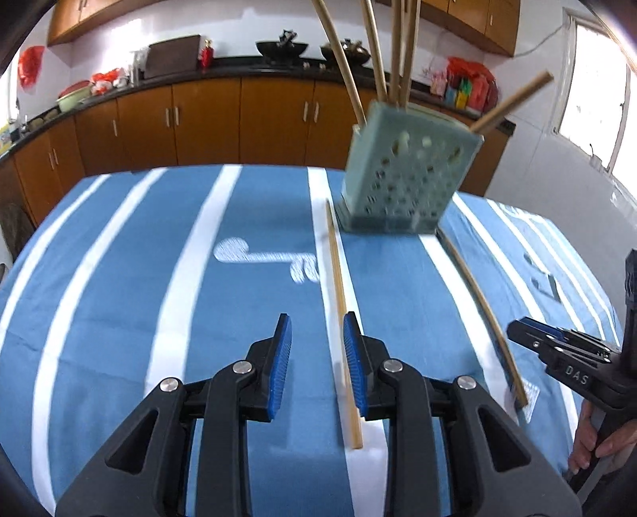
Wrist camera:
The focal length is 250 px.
Can you tell how far the pale green perforated holder at pixel (410, 175) is from the camera? (Unit: inches) Answer: Roughly 8.8 in from the viewpoint.
